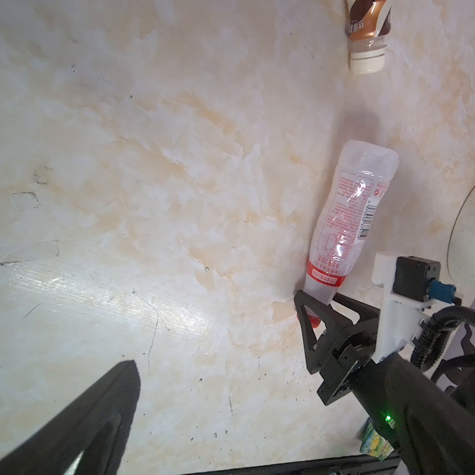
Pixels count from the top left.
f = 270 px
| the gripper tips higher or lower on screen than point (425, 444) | Higher |
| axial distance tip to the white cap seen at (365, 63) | 23 centimetres |
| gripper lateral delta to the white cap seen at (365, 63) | Right 10 centimetres |
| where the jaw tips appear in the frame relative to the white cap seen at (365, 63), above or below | Below |
